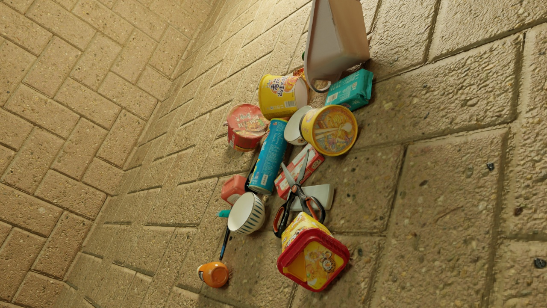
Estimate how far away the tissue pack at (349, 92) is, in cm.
99.4
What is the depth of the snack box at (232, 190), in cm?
116.6
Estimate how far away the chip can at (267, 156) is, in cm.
110.9
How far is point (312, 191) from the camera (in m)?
0.92
